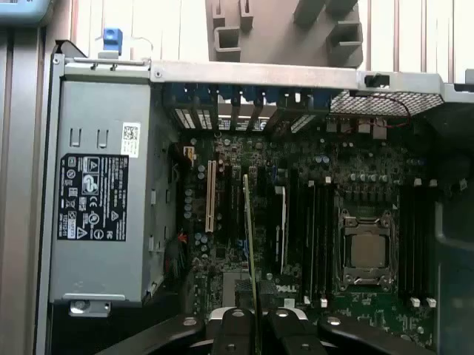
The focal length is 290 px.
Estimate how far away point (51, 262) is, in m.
0.212
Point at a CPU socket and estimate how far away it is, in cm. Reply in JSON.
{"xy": [366, 239], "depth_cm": 36.6}
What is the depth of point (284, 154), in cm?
37.2
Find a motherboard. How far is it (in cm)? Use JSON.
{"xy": [343, 201], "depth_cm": 37.1}
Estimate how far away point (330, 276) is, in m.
0.366
